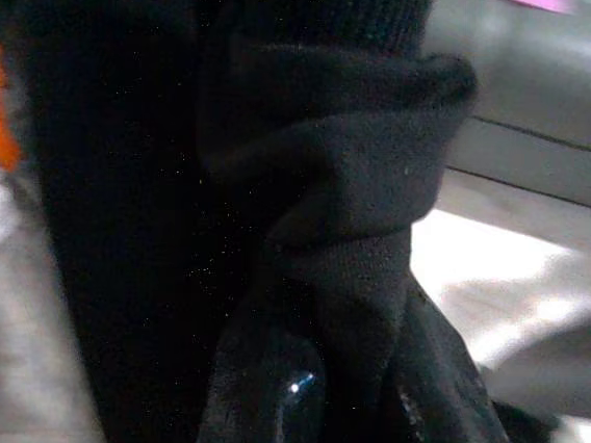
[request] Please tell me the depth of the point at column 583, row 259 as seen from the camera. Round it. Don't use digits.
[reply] Ninety-seven centimetres.
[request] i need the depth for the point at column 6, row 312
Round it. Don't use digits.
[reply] Eighty-four centimetres.
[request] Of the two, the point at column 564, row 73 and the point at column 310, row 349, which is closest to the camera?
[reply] The point at column 310, row 349.
